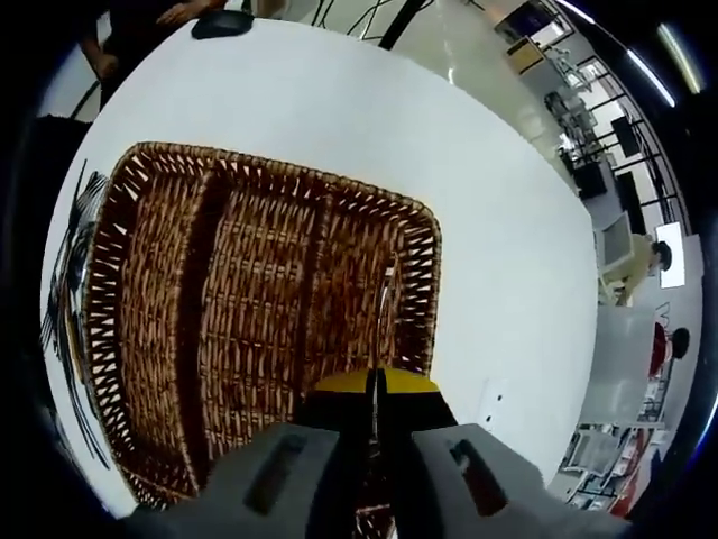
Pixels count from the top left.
From this vantage point, how far off is the spot at (385, 284)? Give it in cm. About 19.0 cm.
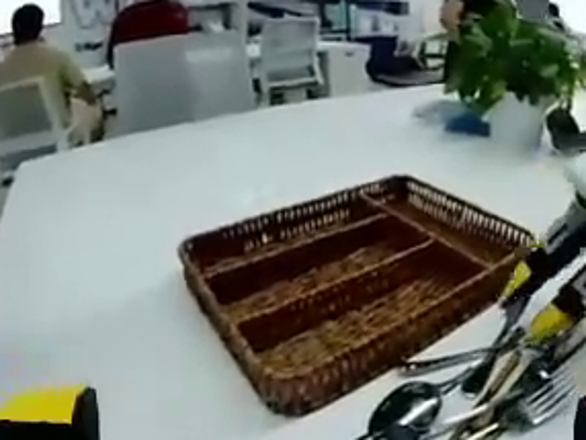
From this vantage point, how far off is the spot at (562, 76)? Give it in cm. About 70.3 cm.
